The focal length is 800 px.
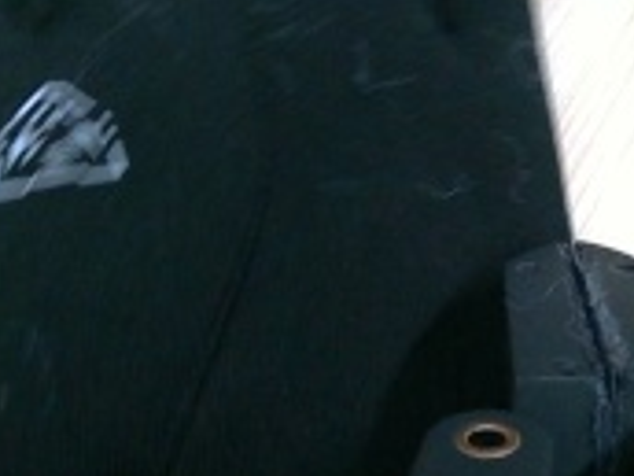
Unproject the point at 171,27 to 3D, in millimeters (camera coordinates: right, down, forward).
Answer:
(-22, -34, 138)

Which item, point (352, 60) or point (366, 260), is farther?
point (352, 60)

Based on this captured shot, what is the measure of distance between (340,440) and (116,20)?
0.254 feet

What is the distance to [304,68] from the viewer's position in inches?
5.35

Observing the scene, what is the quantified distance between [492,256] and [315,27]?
54 mm

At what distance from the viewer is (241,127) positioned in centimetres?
12.7

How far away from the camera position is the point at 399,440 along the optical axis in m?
0.097

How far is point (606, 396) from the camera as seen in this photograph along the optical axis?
74 mm

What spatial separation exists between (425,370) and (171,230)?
0.125 feet

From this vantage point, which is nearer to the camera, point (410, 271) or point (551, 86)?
point (410, 271)

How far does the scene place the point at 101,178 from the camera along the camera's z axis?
11.5cm

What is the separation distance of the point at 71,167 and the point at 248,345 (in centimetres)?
3.5

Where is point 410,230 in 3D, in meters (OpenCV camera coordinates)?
(0.014, -0.001, 0.115)

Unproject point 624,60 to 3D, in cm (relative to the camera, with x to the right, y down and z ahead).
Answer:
(5.8, -3.4, 14.5)

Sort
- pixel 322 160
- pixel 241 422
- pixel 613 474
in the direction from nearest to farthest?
pixel 613 474 < pixel 241 422 < pixel 322 160

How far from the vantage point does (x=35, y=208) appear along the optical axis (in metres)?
0.110

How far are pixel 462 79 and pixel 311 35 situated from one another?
0.027 meters

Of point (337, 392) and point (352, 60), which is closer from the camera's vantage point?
point (337, 392)

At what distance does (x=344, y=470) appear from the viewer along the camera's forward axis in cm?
9.6

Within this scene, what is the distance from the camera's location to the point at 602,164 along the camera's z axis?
5.30 inches

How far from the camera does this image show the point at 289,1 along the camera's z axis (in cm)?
14.5

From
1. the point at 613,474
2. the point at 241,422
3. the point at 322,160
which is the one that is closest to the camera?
the point at 613,474

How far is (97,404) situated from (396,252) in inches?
1.65
